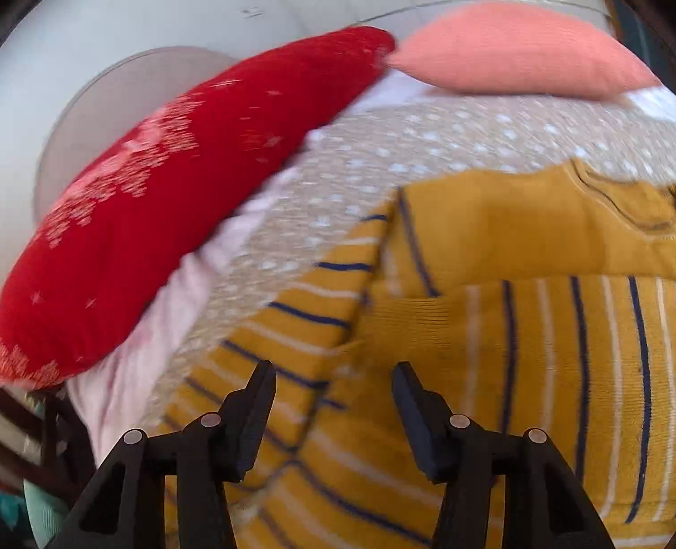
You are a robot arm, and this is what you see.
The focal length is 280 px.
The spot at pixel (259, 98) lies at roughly 348 mm from the camera.
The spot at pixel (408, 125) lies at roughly 293 mm from the camera.
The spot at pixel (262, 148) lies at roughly 366 mm from the camera.
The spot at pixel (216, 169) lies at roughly 327 mm from the camera.
